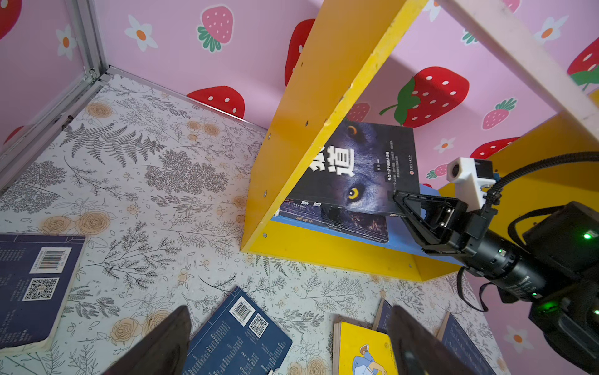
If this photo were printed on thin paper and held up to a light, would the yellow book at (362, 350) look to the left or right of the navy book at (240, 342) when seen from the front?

right

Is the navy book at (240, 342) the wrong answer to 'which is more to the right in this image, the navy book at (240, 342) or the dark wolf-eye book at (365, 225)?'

yes

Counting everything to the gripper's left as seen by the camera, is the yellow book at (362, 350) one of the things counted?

no

